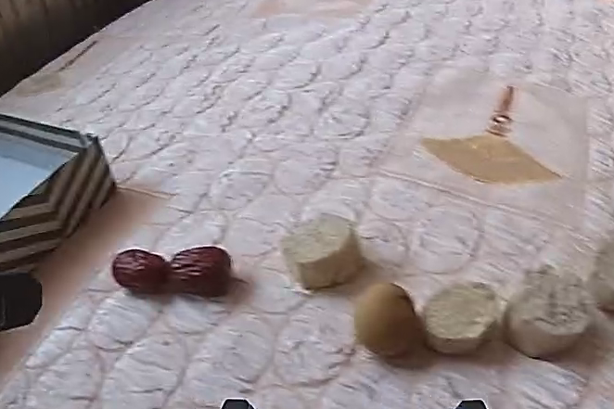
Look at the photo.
### If a box is put right beside the brown fruit seen at (385, 320) on its left-hand side in the picture, is it horizontally closer to the dates seen at (181, 271) than the brown fruit seen at (385, 320) is?
Yes

### Sweeping sideways from the photo's centre, which direction gets you to the edge without ever passing the dates seen at (181, 271), left or right?
Right

